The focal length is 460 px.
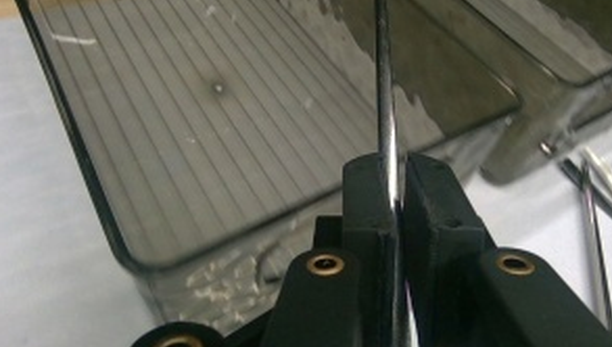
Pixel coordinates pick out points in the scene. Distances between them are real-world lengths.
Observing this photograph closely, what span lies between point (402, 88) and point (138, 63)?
15.1 cm

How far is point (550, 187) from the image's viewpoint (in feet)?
0.815

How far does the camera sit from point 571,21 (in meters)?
0.320

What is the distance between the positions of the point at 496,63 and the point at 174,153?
0.164m

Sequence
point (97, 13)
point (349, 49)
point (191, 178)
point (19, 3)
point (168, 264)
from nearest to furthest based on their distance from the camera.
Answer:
point (168, 264), point (19, 3), point (191, 178), point (349, 49), point (97, 13)

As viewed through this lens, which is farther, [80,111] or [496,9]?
[496,9]

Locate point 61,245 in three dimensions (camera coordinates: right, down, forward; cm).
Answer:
(-10.2, 3.0, 20.2)

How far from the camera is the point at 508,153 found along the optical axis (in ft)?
0.740

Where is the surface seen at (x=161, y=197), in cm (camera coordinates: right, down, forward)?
(-6.6, 1.1, 21.9)

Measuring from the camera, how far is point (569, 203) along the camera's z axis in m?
0.243

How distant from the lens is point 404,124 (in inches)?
9.88

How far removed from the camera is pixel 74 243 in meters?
0.203

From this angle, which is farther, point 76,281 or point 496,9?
point 496,9

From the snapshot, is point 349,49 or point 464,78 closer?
point 464,78

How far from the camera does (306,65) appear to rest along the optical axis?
28.4 centimetres

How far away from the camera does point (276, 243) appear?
5.54 inches

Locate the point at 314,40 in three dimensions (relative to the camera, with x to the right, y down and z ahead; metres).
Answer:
(0.006, -0.088, 0.300)

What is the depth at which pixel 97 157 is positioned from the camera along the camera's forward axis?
0.229 metres

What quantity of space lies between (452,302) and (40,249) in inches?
7.29

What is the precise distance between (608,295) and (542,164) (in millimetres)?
79

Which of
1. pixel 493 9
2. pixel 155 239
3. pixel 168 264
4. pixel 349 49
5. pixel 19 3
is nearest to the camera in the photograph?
pixel 168 264

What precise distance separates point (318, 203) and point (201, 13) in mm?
216

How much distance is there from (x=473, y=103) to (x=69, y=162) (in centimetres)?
19.1
